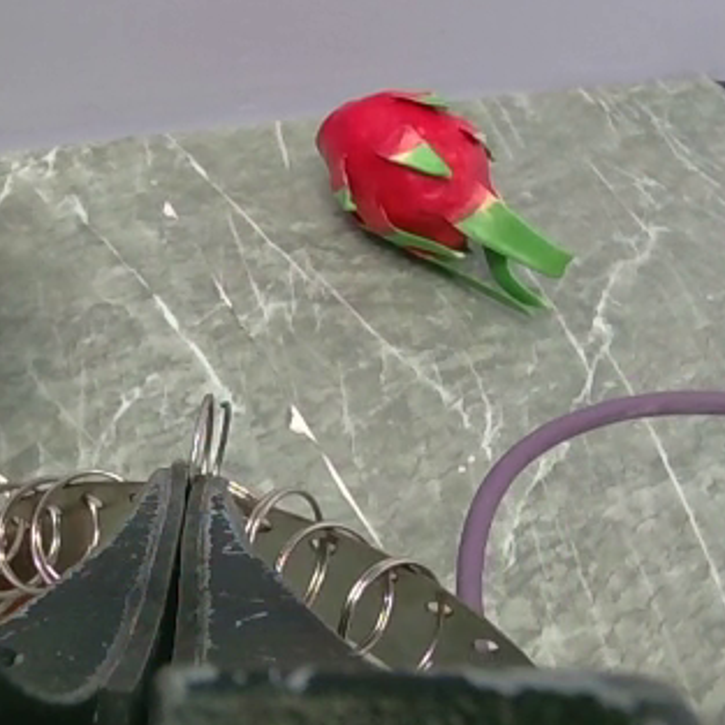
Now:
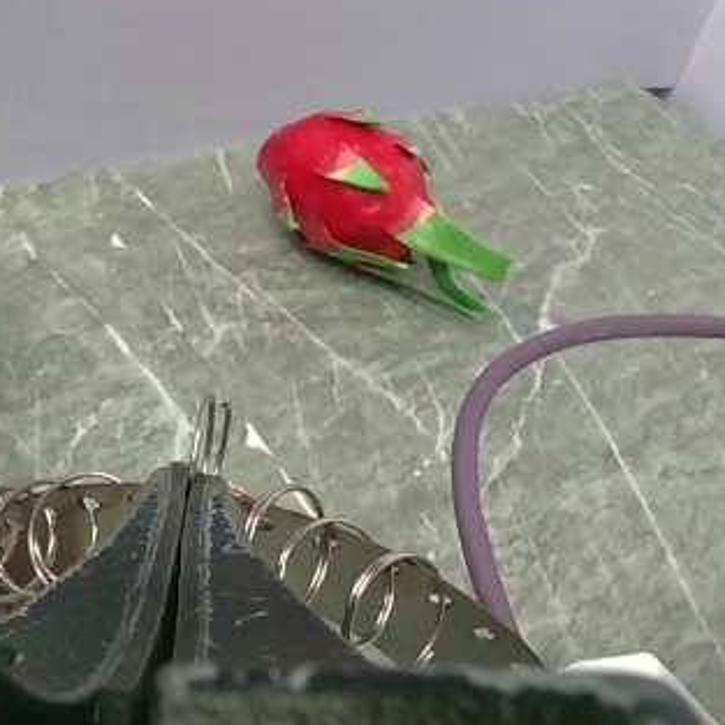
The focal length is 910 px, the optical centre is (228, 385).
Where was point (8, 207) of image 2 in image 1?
[61, 168]
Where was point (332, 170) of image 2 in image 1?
[394, 152]
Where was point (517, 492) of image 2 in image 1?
[562, 495]
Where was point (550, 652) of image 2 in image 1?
[586, 660]
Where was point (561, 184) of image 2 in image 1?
[625, 177]
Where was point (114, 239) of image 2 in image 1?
[167, 208]
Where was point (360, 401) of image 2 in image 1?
[407, 391]
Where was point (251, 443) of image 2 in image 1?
[295, 427]
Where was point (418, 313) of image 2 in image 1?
[470, 304]
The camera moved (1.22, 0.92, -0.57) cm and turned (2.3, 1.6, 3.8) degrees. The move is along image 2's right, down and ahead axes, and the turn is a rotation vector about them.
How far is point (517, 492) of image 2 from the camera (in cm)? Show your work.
Same point in image 1: (562, 495)
Lens distortion: small
With the camera's turn undone = (562, 495) rotated by (-2.3, -1.6, -3.8) degrees = (543, 509)
Parallax in x = 543 - 517 = 26 px
Pixels from centre = 543 - 228 = 315 px
Depth = (focal length * move right - pixels from centre * move ahead) / parallax = (910 * 1.22 - 315 * (-0.57)) / 26 = (1110.2 - (-179.55)) / 26 = 1289.75 / 26 = 49.6 cm
